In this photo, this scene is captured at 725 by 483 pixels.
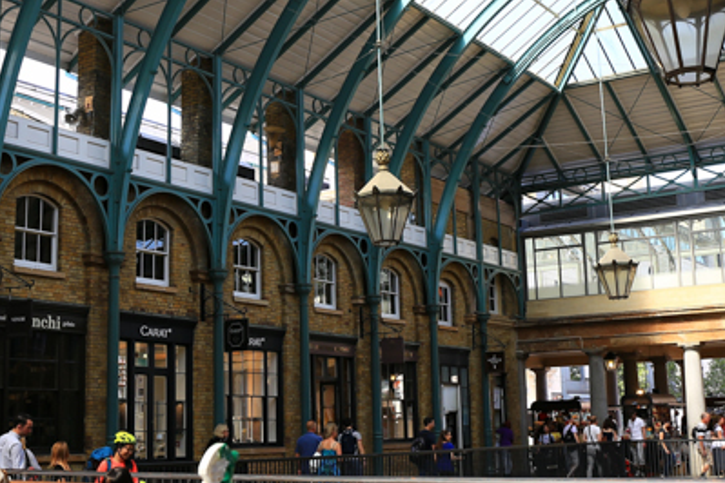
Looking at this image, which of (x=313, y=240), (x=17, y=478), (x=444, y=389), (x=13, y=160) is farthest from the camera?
(x=444, y=389)

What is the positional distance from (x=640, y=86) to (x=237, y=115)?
16.6 metres

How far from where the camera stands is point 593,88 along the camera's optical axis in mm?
34166

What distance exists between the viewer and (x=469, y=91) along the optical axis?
101 feet

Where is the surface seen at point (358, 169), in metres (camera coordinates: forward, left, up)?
(28.09, 0.15, 1.99)

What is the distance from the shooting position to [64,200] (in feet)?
61.2

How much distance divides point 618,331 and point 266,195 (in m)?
16.6

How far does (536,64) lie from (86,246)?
18.5m

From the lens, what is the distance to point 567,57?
110 ft

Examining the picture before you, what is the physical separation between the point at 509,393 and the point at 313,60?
48.5 ft

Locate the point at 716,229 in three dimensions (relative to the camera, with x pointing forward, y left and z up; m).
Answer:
(34.65, -11.39, 0.42)

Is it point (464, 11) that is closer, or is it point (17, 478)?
point (17, 478)

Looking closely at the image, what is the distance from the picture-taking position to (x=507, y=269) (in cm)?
3560

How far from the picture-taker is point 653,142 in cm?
3554

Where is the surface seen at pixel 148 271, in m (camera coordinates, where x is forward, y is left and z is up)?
(20.46, 4.41, -0.61)

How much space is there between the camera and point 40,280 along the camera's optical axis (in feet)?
58.9

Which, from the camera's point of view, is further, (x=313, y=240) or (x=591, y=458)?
(x=313, y=240)

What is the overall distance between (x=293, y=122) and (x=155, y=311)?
7079 millimetres

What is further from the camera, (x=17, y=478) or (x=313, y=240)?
(x=313, y=240)

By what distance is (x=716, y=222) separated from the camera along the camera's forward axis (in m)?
34.7

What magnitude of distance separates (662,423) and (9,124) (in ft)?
87.3

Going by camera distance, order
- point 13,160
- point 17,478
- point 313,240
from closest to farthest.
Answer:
1. point 17,478
2. point 13,160
3. point 313,240

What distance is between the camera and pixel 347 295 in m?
26.8
